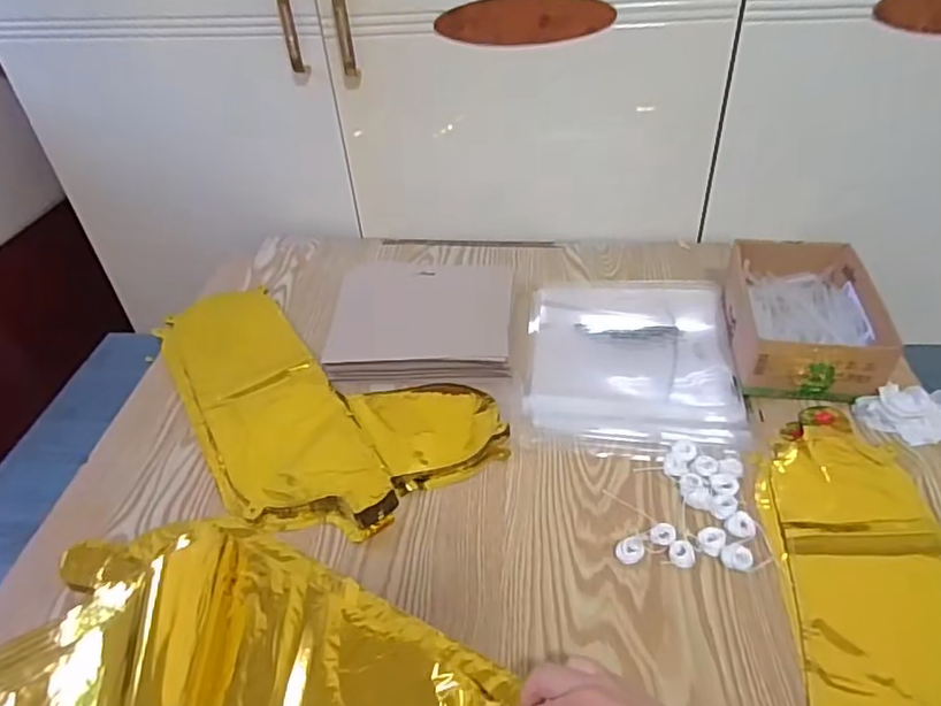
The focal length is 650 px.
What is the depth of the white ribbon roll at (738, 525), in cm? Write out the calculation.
Edge pixels: (724, 525), (756, 525)
Physical span ≈ 2.6 cm
Span in the image = 756 − 724 = 32 px
Depth = focal length × physical span ÷ span in the image = 650 × 2.6 ÷ 32 = 52.8 cm
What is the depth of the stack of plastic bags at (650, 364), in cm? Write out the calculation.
Edge pixels: (524, 398), (743, 398)
Physical span ≈ 23.5 cm
Span in the image = 743 − 524 = 219 px
Depth = focal length × physical span ÷ span in the image = 650 × 23.5 ÷ 219 = 69.7 cm
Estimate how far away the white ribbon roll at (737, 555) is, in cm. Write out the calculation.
Edge pixels: (720, 557), (753, 557)
Physical span ≈ 2.5 cm
Span in the image = 753 − 720 = 33 px
Depth = focal length × physical span ÷ span in the image = 650 × 2.5 ÷ 33 = 49.2 cm
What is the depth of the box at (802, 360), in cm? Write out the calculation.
Edge pixels: (726, 327), (896, 328)
Physical span ≈ 17.1 cm
Span in the image = √((896 − 726)² + (328 − 327)²) = 170 px
Depth = focal length × physical span ÷ span in the image = 650 × 17.1 ÷ 170 = 65.4 cm
